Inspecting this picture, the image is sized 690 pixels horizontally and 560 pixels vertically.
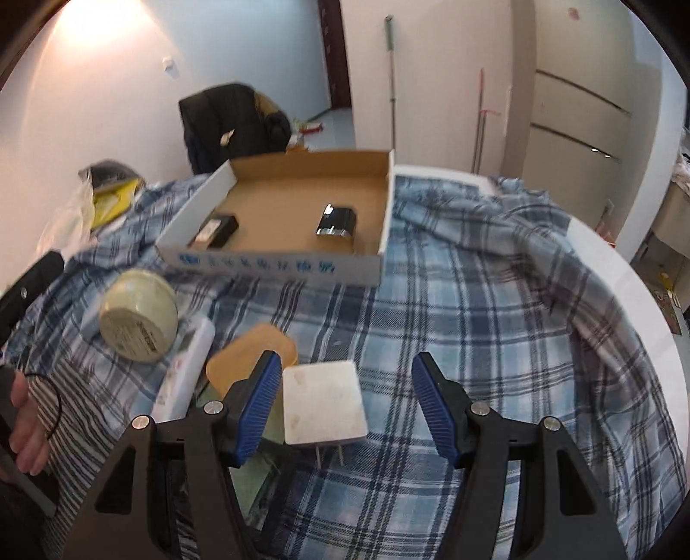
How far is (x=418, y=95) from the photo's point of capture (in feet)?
3.790

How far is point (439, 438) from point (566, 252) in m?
0.188

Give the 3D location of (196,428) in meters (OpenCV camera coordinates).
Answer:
(-0.044, 0.042, 0.062)

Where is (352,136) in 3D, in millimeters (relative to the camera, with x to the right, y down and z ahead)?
(91, -1657, 2567)

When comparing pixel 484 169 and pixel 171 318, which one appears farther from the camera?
pixel 484 169

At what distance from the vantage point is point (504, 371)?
15.5cm

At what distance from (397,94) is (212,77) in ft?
5.242

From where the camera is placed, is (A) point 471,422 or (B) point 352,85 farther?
(B) point 352,85

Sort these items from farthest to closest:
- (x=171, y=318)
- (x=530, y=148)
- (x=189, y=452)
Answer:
(x=530, y=148) → (x=171, y=318) → (x=189, y=452)

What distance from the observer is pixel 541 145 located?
2.483 ft

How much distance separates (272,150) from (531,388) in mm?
1546

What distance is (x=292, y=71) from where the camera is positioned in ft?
8.026

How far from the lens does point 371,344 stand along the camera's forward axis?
0.183 meters

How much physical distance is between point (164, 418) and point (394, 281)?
0.666ft

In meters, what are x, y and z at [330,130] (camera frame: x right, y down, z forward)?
(-0.160, -1.889, 2.791)

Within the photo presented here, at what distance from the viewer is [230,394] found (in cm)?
8.2

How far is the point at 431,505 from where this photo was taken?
0.107 metres

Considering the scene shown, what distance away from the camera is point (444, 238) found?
24.9 centimetres

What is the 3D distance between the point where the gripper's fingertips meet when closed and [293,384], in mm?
40

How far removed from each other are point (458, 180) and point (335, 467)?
1.205ft

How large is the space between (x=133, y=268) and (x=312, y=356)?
0.295 meters

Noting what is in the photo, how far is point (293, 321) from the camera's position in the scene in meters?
0.203

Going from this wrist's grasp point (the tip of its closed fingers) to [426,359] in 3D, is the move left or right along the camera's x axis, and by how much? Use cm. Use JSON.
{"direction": "right", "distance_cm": 3.3}

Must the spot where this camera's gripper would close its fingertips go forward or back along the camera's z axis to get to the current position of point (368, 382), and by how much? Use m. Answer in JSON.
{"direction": "forward", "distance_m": 0.036}

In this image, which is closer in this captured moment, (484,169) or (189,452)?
(189,452)

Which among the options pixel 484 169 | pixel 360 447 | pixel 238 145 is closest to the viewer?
pixel 360 447

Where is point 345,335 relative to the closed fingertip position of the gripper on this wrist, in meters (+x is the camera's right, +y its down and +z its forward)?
(0.000, -0.002, 0.060)
